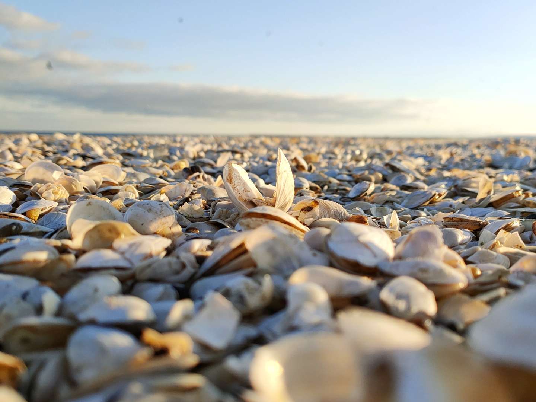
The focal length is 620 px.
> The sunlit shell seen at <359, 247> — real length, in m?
0.032
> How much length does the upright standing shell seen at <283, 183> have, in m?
0.043
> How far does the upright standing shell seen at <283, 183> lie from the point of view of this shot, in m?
0.413
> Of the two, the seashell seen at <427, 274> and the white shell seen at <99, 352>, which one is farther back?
seashell
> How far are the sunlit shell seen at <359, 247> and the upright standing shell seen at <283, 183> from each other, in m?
0.133
